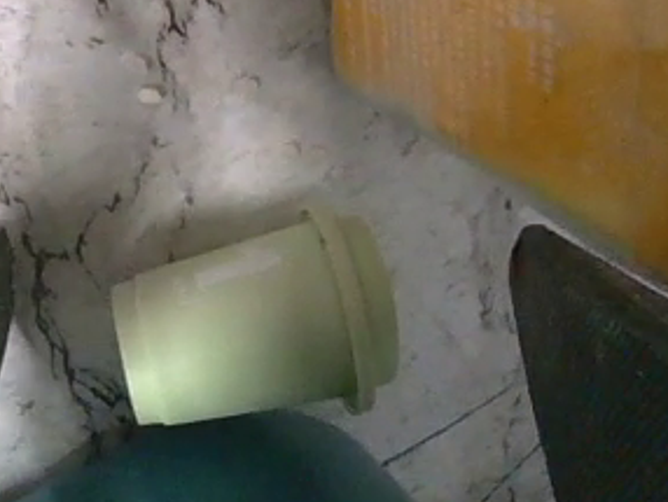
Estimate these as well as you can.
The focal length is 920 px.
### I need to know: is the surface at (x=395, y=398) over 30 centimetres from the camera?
no

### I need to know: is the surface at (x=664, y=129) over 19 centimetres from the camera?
no

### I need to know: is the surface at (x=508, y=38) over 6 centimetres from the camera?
yes

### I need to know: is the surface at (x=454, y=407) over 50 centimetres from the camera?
no

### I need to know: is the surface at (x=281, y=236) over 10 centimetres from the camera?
yes

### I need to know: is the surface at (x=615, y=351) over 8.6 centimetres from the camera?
yes

